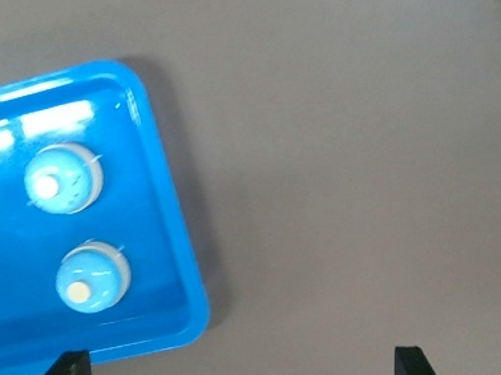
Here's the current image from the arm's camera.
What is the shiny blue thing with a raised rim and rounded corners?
A tray
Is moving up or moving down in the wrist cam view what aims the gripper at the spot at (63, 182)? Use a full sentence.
Pointing the TCP at the spot at (63, 182) means moving it in the image up.
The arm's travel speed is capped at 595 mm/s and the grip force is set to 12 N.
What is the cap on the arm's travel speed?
595 mm/s
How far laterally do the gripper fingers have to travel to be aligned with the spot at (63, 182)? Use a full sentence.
The sideways correction needed to align the end effector with the spot at (63, 182) is 0.167 meters to the left.
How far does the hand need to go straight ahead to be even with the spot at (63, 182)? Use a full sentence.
Measured along the approach axis, the fingertips are short of the spot at (63, 182) by 0.275 meters.
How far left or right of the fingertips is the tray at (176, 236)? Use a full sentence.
The horizontal offset in the image from the tool tip to the tray at (176, 236) is 0.074 meters to the left.
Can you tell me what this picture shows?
A blue tray holding two rounded light blue objects with pale tips sits on a plain grey-brown surface, with dark gripper tips at the bottom edge.
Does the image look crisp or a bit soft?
A bit soft
